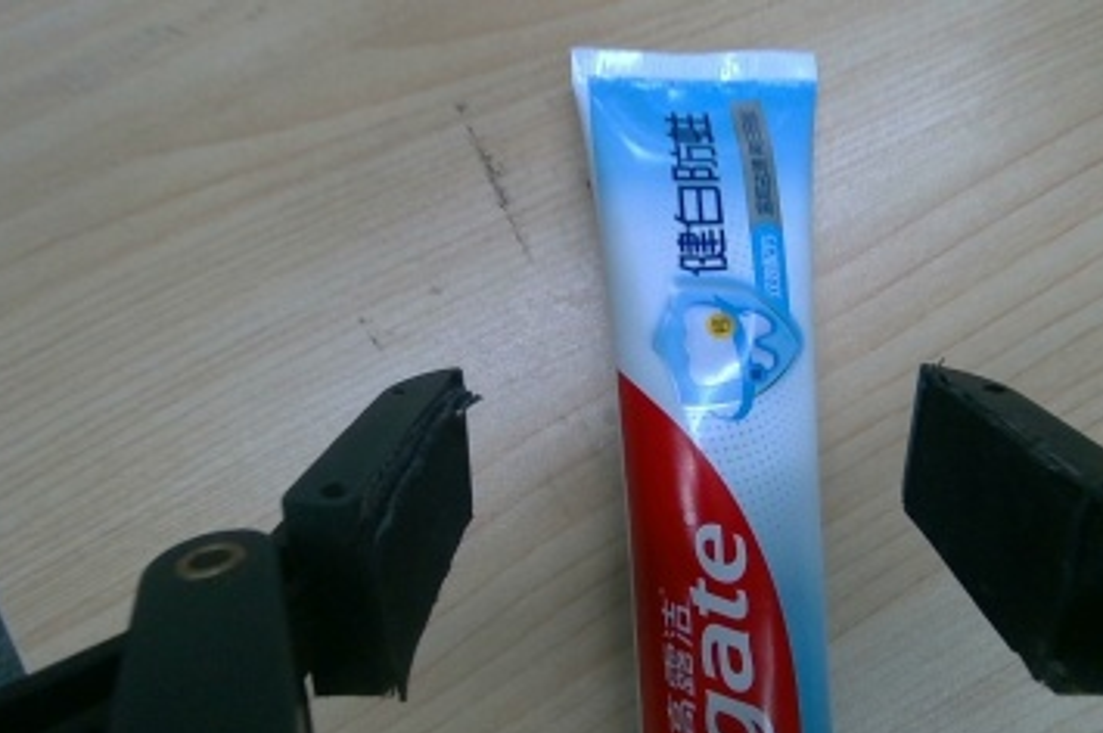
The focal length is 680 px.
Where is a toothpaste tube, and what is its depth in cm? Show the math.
Location: (697, 119)
Edges: (621, 399), (813, 394)
Span in pixels = sqrt((813 - 621)^2 + (399 - 394)^2) = 192 px
True span: about 4.0 cm
Depth = focal length * true span / span in pixels = 680 * 4.0 / 192 = 14.2 cm
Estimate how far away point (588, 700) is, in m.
0.15
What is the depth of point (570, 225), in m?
0.16
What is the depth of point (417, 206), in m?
0.17
